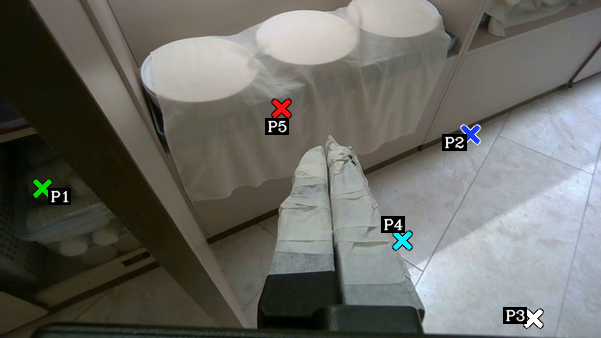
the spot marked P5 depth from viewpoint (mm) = 690
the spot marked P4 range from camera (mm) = 963
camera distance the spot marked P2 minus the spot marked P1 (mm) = 528
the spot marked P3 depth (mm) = 803
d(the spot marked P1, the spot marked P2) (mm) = 1483
